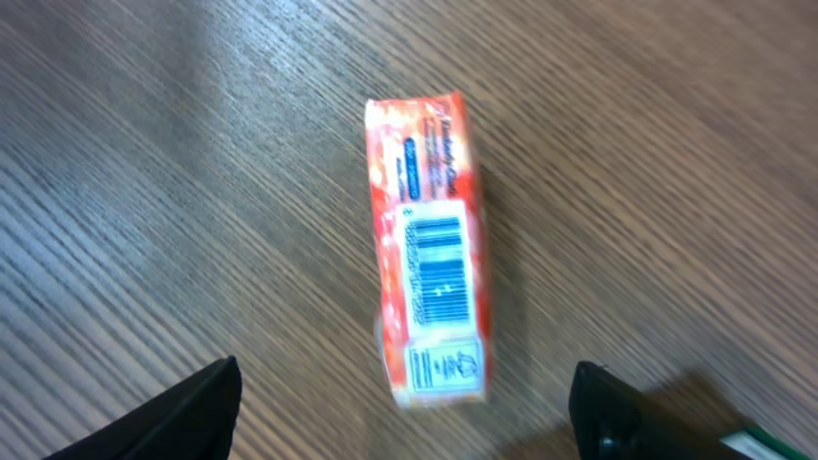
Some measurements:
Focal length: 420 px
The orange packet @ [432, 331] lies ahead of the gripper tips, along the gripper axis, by 0.007 meters.
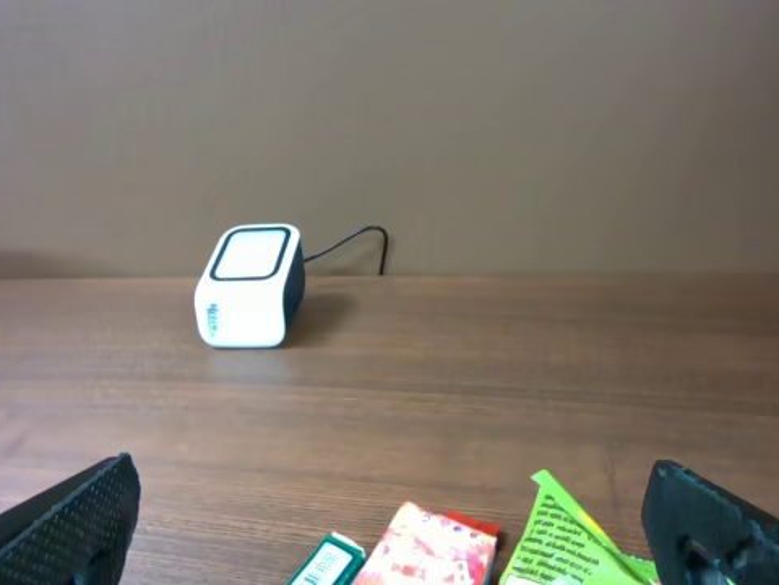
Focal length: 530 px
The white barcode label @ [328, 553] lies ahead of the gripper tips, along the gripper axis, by 0.115 meters.
